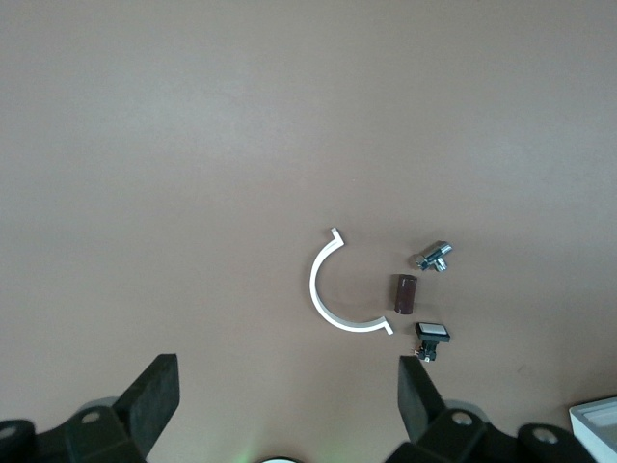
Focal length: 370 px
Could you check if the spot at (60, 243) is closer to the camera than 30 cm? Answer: nope
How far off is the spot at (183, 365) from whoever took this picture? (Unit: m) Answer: 0.667 m
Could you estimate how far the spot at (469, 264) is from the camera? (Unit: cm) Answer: 61.9 cm
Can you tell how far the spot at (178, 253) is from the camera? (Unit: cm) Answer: 63.1 cm
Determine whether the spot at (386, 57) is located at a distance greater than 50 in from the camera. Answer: nope
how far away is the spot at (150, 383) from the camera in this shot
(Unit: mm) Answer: 127 mm
